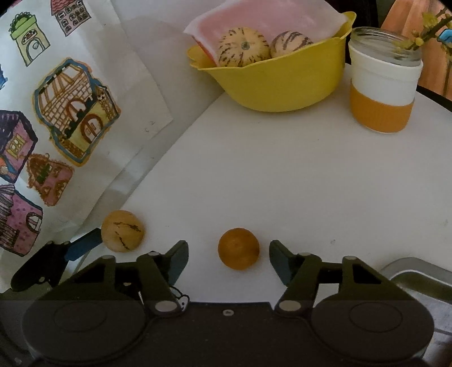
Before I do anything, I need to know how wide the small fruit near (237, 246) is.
1.2 inches
